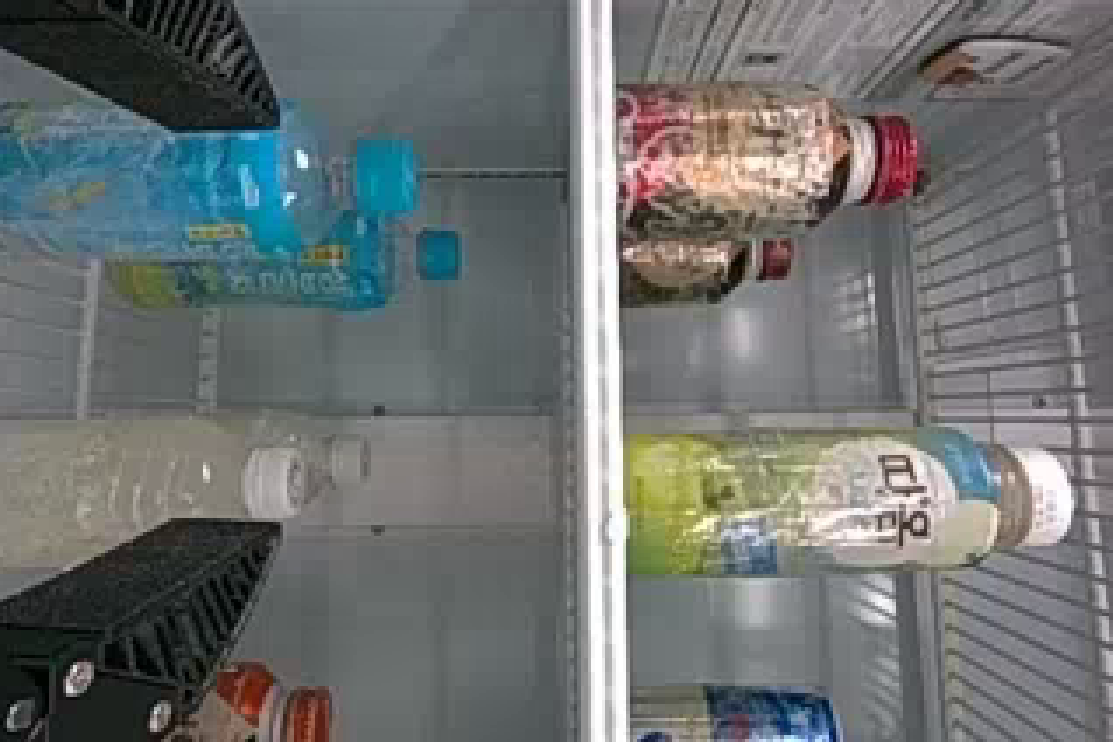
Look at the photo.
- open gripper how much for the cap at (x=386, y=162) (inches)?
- 1.0 inches
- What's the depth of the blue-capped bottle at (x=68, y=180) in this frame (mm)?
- 288 millimetres
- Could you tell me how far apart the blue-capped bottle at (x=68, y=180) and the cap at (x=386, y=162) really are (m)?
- 0.120 metres
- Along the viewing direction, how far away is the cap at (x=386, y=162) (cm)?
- 30.2 centimetres
